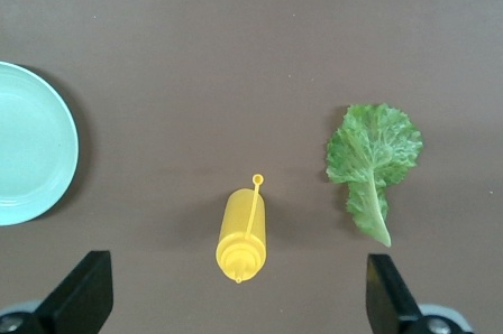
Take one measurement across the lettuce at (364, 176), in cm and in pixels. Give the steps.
True size ≈ 14.0 cm
Opposite edges: (352, 214), (388, 106)
Apparent size = sqrt((388 - 352)^2 + (214 - 106)^2) = 114 px
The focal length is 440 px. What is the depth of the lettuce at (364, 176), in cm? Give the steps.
Depth = focal length * true size / apparent size = 440 * 14.0 / 114 = 54.0 cm
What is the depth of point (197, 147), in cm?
54.1
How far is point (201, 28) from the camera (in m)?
0.523
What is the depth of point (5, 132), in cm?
52.5
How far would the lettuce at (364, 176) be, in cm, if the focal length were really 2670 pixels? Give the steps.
Depth = focal length * true size / apparent size = 2670 * 14.0 / 114 = 327.9 cm
